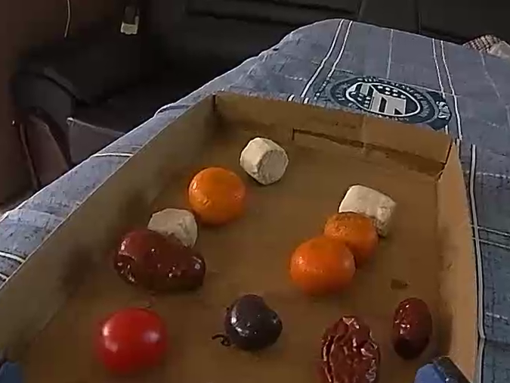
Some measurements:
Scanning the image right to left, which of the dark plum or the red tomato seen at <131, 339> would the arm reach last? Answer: the red tomato
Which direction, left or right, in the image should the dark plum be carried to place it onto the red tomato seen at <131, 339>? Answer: left
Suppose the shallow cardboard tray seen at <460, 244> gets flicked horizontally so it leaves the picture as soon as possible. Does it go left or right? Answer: right
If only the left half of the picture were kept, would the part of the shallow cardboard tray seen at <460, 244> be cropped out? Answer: yes
